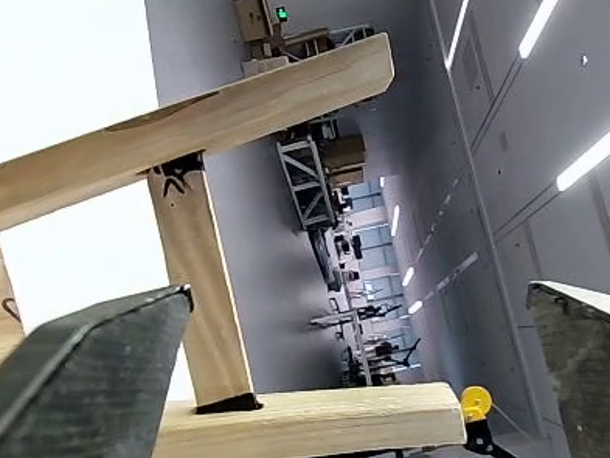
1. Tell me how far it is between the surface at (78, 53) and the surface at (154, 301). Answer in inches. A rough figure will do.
Just about 16 inches.
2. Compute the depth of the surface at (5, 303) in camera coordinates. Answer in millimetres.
243 millimetres or so.
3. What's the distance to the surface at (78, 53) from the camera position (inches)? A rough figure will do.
Around 16 inches.
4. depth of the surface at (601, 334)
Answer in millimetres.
That's 68 millimetres.
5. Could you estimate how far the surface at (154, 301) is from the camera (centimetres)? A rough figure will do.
Roughly 9 centimetres from the viewpoint.
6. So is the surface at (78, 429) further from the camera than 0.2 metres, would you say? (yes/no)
No
